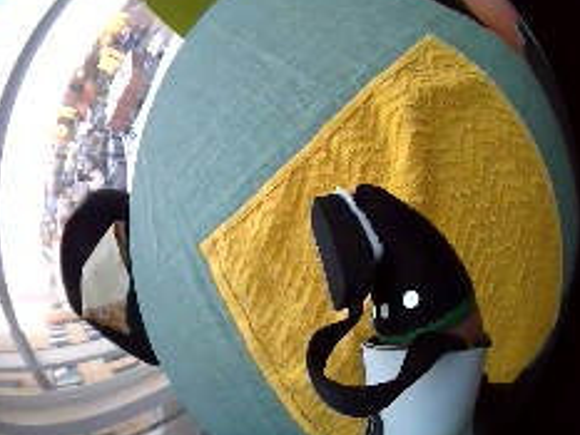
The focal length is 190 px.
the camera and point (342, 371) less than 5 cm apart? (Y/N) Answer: N
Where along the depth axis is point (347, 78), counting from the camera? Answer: 10.0 cm
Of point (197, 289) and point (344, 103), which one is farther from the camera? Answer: point (197, 289)
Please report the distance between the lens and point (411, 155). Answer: 8.7 cm
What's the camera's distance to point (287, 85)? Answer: 11.5 cm
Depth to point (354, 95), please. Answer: 10.0 cm
